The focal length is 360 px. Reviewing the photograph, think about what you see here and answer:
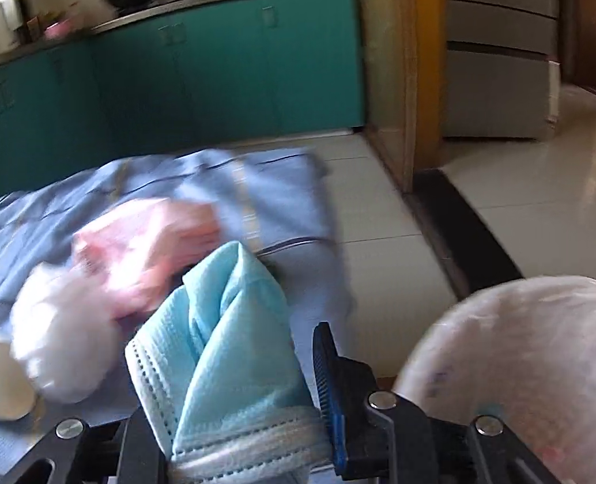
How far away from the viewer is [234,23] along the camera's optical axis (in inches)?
52.53

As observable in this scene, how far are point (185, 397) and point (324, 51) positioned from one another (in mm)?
1650

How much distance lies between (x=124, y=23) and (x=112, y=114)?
46.8 centimetres

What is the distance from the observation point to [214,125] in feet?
5.335

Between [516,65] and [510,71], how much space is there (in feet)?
0.145

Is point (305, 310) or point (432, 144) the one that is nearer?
point (305, 310)

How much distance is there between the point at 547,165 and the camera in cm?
138.1

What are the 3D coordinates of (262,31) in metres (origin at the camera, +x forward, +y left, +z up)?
(1.369, 0.147, 0.933)

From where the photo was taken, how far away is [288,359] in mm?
86

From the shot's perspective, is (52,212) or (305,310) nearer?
(305,310)

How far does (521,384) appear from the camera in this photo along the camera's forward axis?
0.257 m

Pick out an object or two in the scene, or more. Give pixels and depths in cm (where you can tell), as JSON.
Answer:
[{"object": "light blue face mask", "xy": [227, 350], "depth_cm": 7.8}, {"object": "clear printed bag", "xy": [568, 390]}, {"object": "glossy tiled floor", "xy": [573, 194], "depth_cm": 116.7}]

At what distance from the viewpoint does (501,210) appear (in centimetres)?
112.0

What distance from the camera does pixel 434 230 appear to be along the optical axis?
1.048m

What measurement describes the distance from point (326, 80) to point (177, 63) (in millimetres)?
695

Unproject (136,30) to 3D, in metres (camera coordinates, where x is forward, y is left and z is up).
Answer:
(1.287, 0.724, 0.973)

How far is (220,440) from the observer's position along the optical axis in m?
0.066

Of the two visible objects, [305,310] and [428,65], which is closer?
[305,310]
